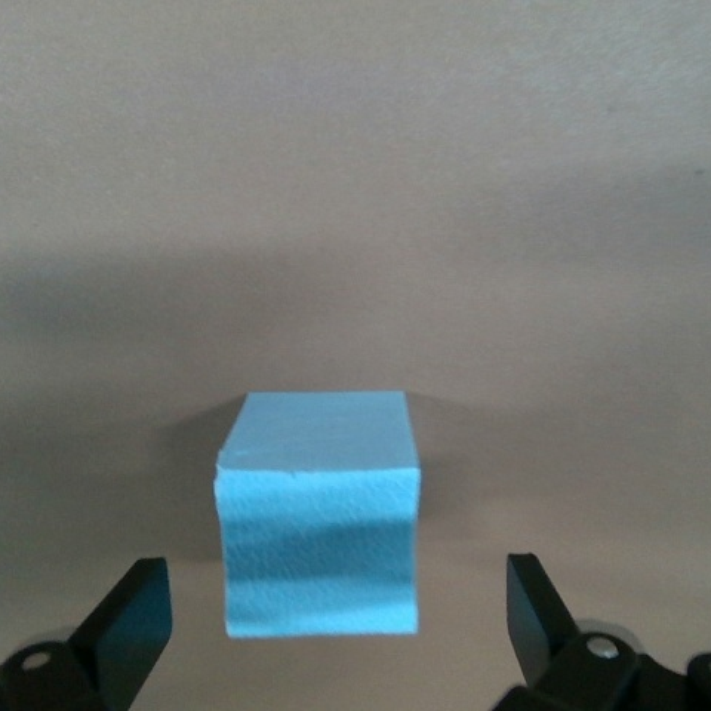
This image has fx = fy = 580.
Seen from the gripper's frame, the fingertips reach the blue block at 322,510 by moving 3 mm to the left, 22 mm up and 14 mm back.
